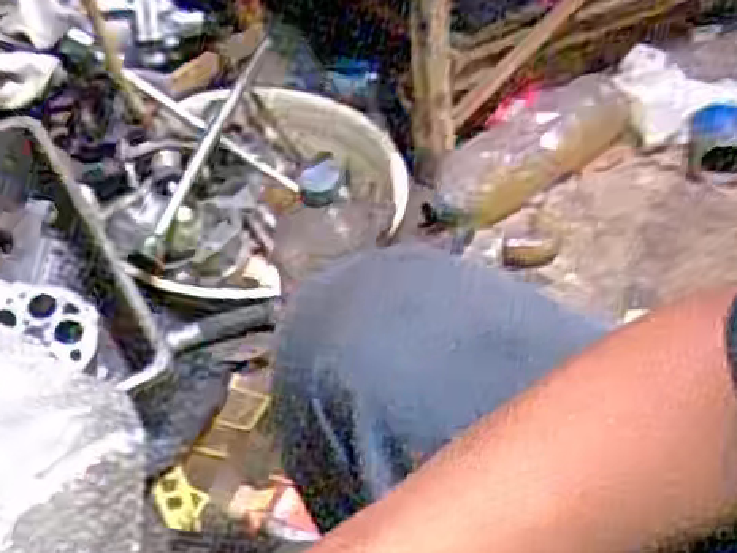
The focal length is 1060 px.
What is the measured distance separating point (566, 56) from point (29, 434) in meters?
0.881

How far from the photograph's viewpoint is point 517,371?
120.5 centimetres

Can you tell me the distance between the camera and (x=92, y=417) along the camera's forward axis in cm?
82.0

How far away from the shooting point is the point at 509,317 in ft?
3.912

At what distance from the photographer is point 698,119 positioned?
1307mm

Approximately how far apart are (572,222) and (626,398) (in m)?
0.883

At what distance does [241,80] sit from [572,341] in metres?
0.501

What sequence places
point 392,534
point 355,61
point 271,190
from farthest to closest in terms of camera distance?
point 355,61 → point 271,190 → point 392,534

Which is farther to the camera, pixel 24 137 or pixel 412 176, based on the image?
pixel 412 176

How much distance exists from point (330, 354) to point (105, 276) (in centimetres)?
25.0

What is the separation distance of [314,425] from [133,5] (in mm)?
506

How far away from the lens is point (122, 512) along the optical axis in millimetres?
801

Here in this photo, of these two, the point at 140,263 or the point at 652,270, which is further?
the point at 652,270

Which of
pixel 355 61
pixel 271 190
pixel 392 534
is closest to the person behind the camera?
pixel 392 534

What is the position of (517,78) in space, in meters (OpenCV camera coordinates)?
(0.183, -0.243, 1.309)

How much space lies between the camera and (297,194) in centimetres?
124.5

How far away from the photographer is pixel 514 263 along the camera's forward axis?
1.186m

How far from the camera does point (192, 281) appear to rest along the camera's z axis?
112.4 cm

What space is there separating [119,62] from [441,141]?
40.2 centimetres

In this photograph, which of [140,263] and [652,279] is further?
[652,279]

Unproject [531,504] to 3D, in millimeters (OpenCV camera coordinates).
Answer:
(57, 80, 379)

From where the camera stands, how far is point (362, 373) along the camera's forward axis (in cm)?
114.7

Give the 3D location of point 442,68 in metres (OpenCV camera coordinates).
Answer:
(0.085, -0.238, 1.219)
